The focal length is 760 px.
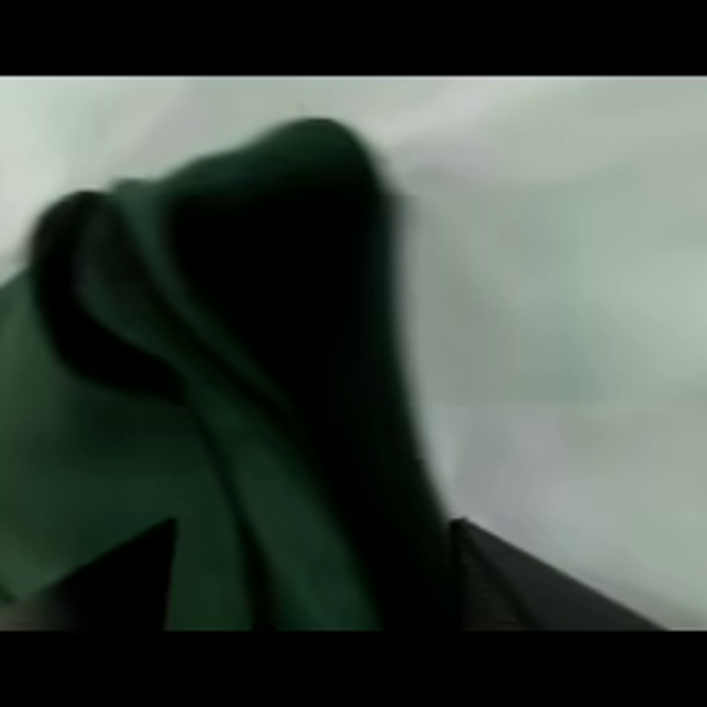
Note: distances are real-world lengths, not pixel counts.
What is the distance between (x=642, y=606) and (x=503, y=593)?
27 mm

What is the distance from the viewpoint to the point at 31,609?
133 mm

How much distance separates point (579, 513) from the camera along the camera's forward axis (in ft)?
0.479

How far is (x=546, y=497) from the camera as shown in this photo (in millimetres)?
150

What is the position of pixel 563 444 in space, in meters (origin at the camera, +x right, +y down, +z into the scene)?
(0.041, 0.018, 0.149)

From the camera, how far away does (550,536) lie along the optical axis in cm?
15.1

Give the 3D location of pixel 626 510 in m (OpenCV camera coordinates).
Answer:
(0.050, 0.029, 0.141)

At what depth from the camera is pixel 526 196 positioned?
5.44 inches

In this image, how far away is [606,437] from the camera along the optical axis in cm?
14.4

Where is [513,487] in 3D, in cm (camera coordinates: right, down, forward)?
(3.3, 2.7, 15.5)

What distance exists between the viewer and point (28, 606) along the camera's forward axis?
134 millimetres

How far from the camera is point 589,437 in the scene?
14.6 centimetres

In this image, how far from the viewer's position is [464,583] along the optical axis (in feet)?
0.560
